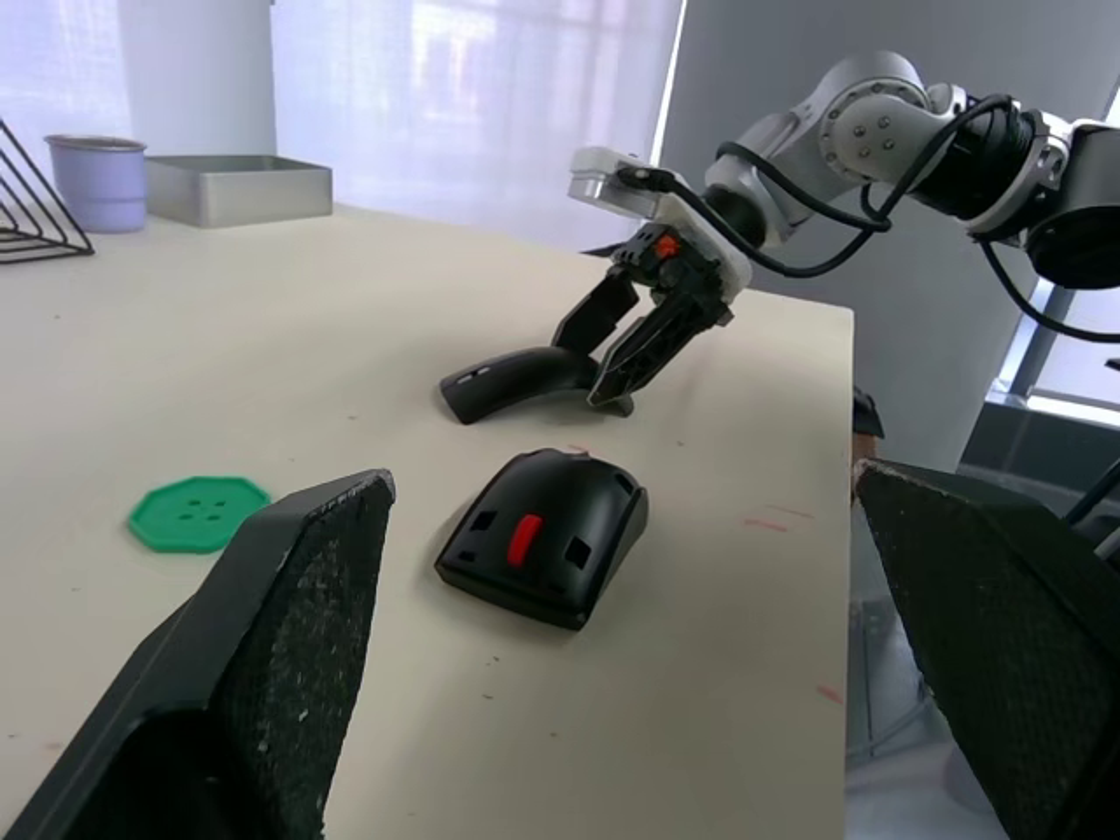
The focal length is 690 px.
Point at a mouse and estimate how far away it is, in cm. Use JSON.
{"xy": [543, 541], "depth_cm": 24.0}
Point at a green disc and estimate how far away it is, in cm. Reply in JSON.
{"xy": [193, 515], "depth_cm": 25.8}
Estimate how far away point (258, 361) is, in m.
0.41
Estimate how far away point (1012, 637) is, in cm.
6.9
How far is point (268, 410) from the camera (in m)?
0.36
